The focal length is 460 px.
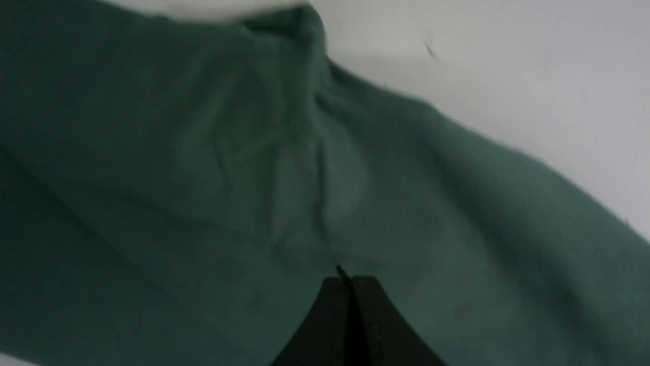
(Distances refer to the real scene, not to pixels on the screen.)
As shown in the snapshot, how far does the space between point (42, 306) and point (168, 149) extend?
11.3cm

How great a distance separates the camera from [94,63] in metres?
0.267

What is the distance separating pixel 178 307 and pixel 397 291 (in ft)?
0.399

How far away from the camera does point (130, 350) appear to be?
257 mm

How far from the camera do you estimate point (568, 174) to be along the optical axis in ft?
0.781

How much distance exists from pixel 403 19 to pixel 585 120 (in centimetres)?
10.7

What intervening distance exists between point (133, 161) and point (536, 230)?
221 mm

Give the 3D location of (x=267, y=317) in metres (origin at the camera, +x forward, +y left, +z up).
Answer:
(0.254, 0.037, -0.070)

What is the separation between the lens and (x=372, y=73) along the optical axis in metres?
0.249

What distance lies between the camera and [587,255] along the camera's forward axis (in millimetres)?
233

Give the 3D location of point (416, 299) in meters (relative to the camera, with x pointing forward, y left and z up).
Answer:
(0.245, -0.043, -0.058)

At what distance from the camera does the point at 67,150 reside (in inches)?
10.43

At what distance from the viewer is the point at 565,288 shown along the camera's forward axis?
0.234m

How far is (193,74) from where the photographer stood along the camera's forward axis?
26.2 centimetres

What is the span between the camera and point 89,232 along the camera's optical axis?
26.2 centimetres

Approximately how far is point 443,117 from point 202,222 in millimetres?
143

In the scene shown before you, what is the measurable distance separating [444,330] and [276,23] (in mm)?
192

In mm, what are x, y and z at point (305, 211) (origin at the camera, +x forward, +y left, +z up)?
(251, 16, -11)
